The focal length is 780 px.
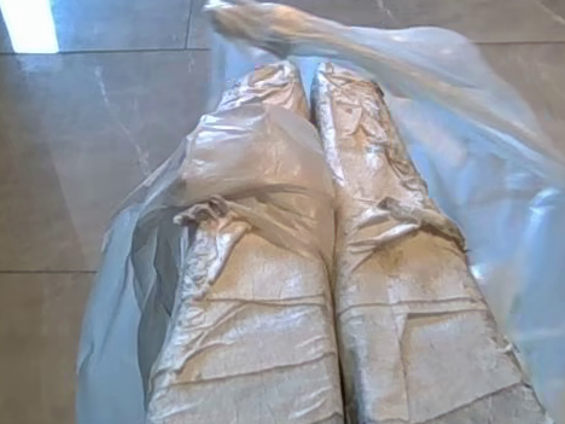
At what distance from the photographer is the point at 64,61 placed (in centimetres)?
117.4

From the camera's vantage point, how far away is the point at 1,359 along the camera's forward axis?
2.801ft

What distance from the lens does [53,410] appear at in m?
0.818

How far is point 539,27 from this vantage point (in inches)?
47.64

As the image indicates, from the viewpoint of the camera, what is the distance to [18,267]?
931 mm

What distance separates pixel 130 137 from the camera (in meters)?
1.068

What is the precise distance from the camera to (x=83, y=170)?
40.49 inches

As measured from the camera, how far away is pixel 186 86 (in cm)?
113.3
